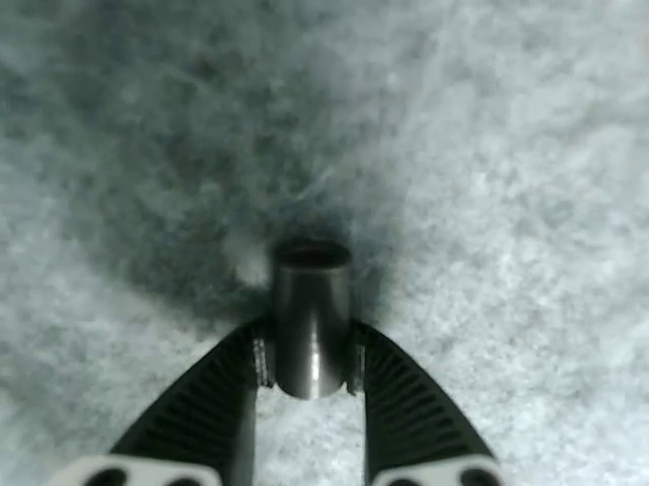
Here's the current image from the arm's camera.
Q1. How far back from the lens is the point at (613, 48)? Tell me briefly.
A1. Looks like 8.3 cm.

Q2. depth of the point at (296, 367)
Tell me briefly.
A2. Approximately 10.2 cm.

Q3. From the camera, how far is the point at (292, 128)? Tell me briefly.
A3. 9.1 cm.

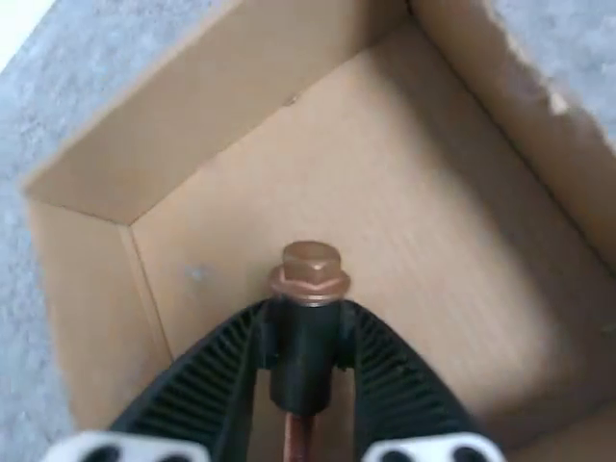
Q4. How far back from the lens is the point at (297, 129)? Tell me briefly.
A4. Looks like 17.9 cm.

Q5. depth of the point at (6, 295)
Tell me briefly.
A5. Approximately 24.5 cm.

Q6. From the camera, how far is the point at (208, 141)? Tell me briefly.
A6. 18.1 cm.

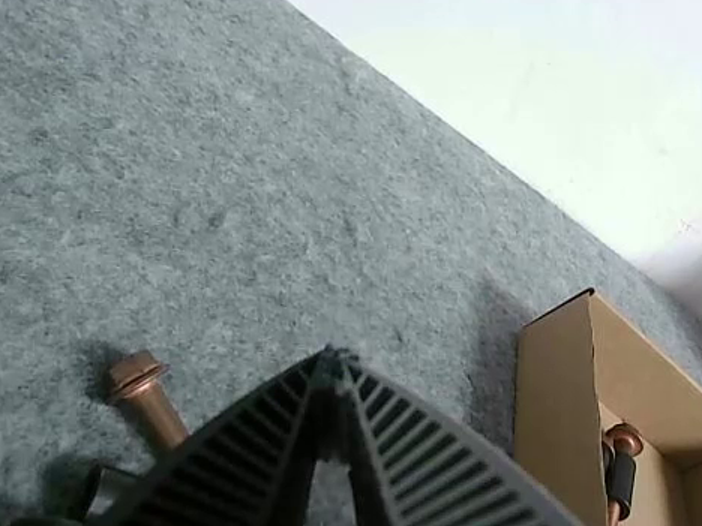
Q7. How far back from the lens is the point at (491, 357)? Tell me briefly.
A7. Looks like 34.7 cm.

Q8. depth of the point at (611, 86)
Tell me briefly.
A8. Approximately 45.2 cm.

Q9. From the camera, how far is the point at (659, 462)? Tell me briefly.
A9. 40.2 cm.

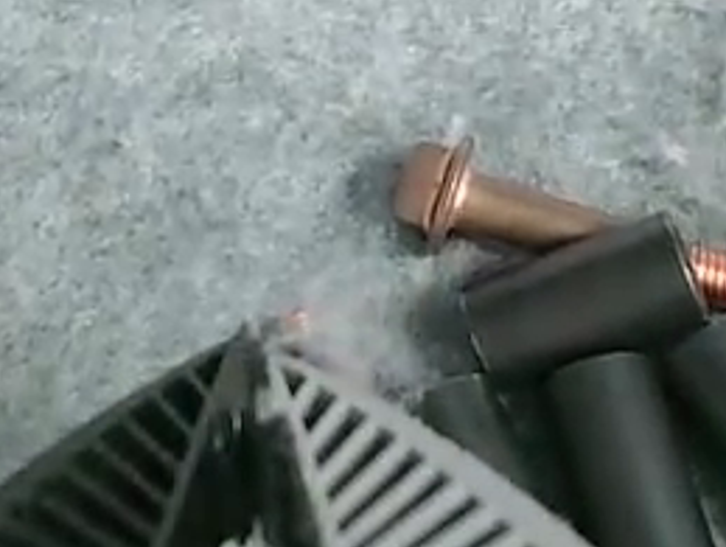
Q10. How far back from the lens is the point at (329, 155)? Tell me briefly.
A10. Looks like 22.0 cm.

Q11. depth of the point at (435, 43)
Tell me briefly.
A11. Approximately 23.0 cm.

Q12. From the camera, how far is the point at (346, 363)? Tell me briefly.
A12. 20.2 cm.

